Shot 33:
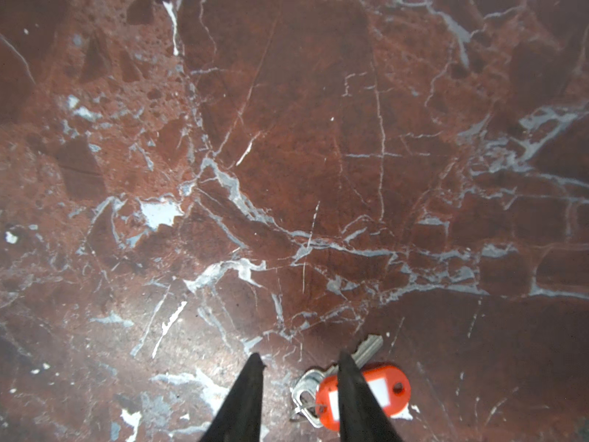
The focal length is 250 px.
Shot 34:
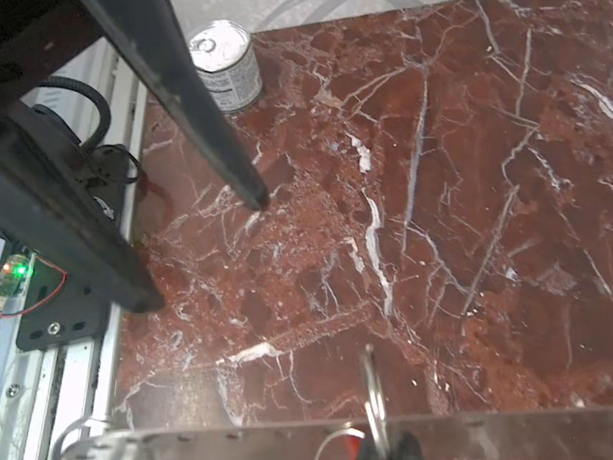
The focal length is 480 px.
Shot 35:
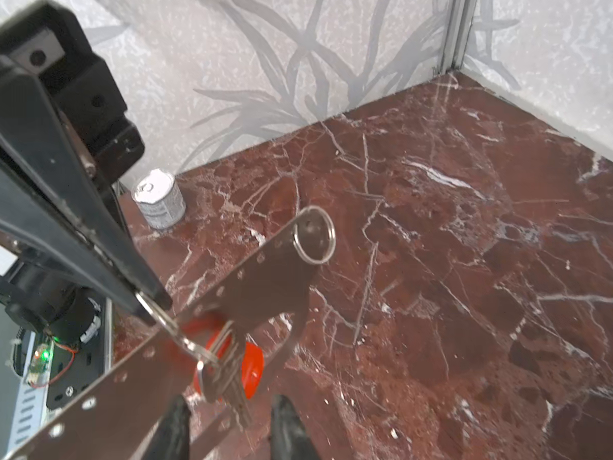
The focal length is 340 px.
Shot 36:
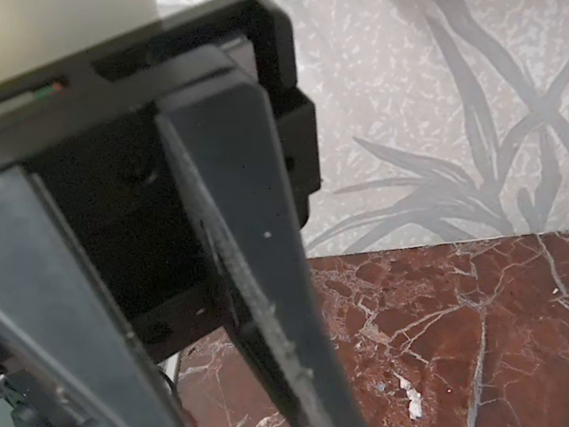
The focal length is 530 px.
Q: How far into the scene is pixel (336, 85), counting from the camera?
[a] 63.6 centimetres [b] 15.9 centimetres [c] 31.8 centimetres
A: a
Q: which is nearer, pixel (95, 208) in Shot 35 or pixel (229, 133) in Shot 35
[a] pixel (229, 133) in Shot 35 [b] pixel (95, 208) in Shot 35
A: b
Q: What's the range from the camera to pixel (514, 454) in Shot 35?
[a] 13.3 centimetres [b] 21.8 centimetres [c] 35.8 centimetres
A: c
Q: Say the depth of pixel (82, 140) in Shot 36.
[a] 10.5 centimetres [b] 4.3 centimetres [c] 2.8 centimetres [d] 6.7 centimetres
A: a
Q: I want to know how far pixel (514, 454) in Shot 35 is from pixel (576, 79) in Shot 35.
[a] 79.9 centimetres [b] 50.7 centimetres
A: b
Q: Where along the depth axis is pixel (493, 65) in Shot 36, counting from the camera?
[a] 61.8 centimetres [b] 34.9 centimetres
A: a
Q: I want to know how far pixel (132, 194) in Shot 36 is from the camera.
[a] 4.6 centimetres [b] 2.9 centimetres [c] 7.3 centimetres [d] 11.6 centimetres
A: d
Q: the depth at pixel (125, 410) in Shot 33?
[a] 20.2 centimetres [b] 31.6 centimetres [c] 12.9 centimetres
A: c
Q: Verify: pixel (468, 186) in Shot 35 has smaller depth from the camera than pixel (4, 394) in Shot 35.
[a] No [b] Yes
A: a
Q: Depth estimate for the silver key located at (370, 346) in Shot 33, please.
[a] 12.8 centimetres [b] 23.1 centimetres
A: a
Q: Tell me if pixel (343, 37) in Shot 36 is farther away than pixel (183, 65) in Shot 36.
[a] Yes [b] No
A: a
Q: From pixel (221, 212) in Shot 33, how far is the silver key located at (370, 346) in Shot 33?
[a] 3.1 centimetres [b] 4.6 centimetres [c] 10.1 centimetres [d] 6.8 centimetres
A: c
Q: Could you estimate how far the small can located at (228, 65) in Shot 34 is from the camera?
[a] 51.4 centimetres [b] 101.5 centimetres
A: a
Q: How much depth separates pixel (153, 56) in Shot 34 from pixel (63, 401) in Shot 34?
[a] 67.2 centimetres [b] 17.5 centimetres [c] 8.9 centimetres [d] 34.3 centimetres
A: d
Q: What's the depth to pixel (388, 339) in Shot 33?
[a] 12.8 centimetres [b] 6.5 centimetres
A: a
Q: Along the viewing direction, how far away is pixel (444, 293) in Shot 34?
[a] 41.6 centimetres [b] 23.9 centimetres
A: a
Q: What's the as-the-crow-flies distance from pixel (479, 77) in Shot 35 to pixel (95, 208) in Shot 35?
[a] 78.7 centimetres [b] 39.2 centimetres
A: a
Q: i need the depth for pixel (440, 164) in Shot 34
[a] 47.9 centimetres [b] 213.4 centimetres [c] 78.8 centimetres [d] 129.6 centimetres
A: a
